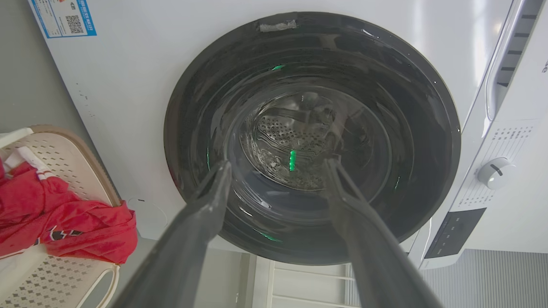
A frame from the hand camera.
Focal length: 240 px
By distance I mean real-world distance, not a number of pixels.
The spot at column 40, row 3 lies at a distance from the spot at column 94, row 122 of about 22.5 centimetres.
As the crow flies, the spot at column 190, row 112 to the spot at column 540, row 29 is 51.3 centimetres.
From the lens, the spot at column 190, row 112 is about 39.7 centimetres away.
